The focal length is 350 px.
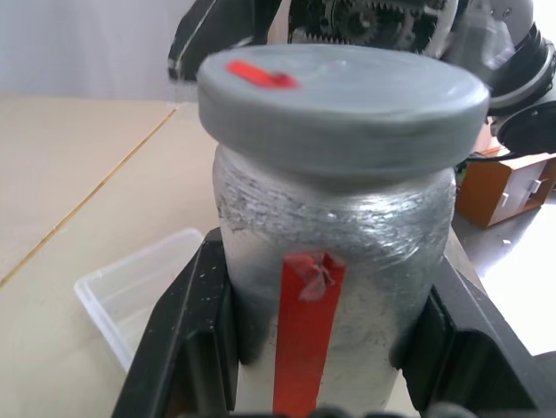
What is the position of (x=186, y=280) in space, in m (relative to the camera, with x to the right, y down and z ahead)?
(-0.018, 0.014, 0.069)

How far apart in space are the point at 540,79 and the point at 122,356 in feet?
1.10

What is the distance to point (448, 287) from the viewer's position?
0.222ft

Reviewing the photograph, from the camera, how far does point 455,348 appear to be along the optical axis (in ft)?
0.20

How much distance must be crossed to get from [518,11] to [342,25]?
156 mm

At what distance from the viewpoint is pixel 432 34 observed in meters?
0.11

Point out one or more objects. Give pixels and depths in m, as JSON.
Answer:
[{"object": "jar", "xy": [334, 254], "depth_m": 0.055}]

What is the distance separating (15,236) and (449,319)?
1.250 ft

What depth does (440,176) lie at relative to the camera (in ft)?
0.19

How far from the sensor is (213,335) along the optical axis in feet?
0.20

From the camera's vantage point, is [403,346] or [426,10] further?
[426,10]

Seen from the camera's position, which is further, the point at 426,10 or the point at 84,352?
the point at 84,352

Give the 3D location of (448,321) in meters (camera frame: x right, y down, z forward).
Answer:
(0.030, 0.020, 0.062)

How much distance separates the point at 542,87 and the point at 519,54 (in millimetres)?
38

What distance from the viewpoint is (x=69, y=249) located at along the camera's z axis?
31.2 cm

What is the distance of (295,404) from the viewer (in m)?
0.07

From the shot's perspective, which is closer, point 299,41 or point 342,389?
point 342,389

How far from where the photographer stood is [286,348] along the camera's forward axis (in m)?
0.07
